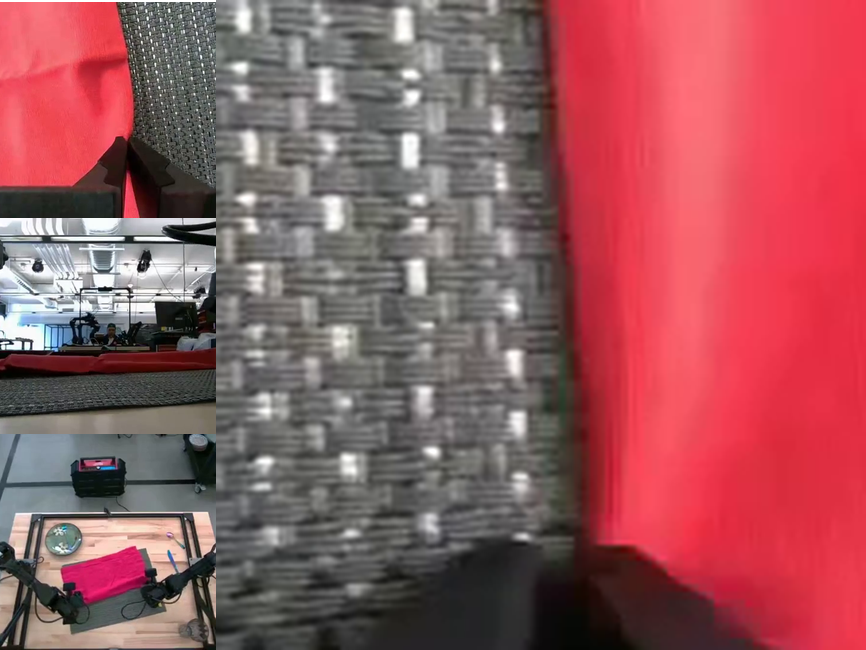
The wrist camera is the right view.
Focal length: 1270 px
the spot at pixel column 603, row 508 depth:
10.7 cm
the spot at pixel column 318, row 566 depth value:
9.6 cm
3D distance between the spot at pixel column 603, row 508 and the spot at pixel column 436, row 243:
2.7 cm
the spot at pixel column 641, row 32 distance from the spot at pixel column 669, row 519:
4.2 cm
the spot at pixel column 641, row 32 depth estimate:
11.1 cm
